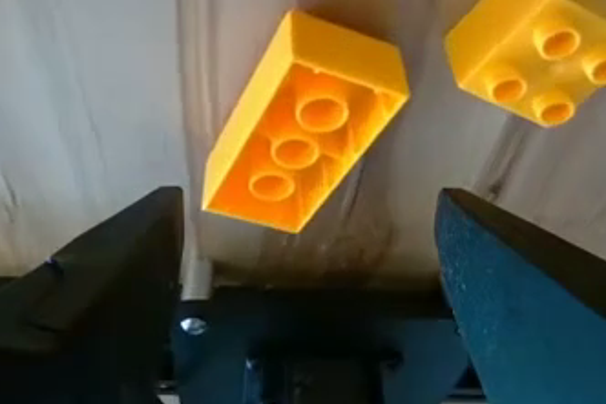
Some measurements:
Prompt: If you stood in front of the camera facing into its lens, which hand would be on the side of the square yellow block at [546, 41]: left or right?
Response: Left

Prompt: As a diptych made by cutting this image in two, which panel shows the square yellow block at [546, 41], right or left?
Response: Right

